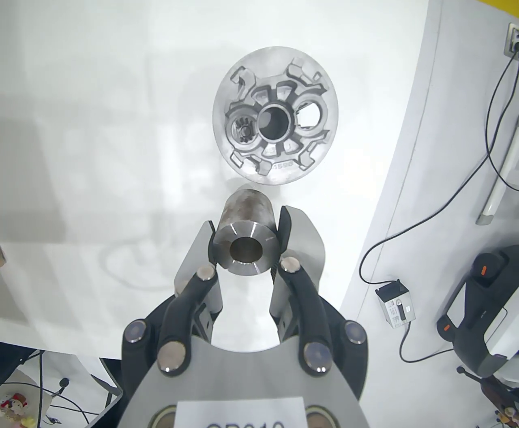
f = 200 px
The true width of the box at pixel (393,296) is 14.0 cm.
The range from the camera to the box at pixel (393,296) is 86.0 cm.
The width across the metal hub at pixel (274,110) works out to 5.9 cm.
Of the pair the metal hub at pixel (274,110) and the metal cylinder at pixel (245,244), the one farther out is the metal cylinder.
